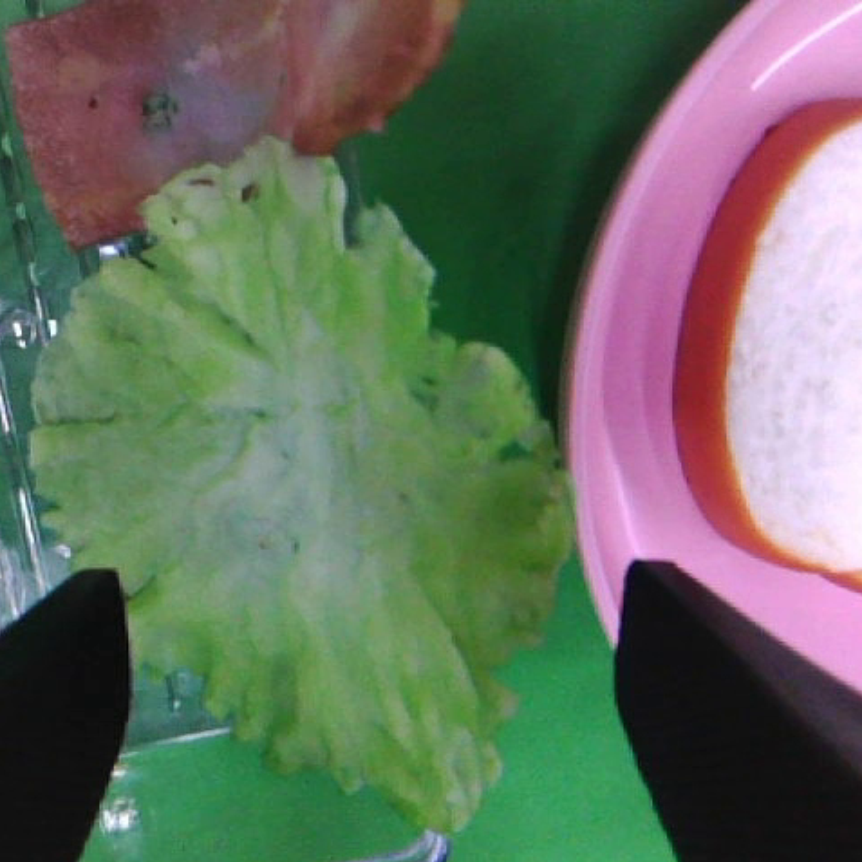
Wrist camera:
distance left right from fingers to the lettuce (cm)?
I'd say 1.5 centimetres to the left.
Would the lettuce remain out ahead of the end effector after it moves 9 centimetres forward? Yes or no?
no
